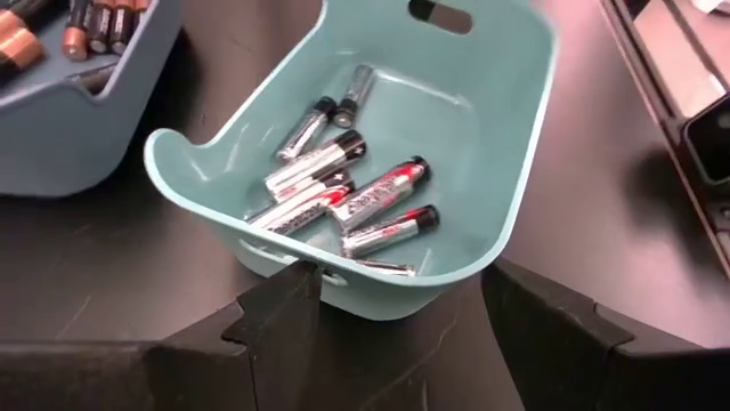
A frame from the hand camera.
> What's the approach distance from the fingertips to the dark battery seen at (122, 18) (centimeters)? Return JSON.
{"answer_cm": 12.8}
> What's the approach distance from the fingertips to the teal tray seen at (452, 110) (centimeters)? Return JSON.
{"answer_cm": 11.8}
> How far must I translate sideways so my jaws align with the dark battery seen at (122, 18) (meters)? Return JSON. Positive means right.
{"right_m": -0.146}
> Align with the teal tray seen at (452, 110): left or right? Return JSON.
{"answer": "right"}
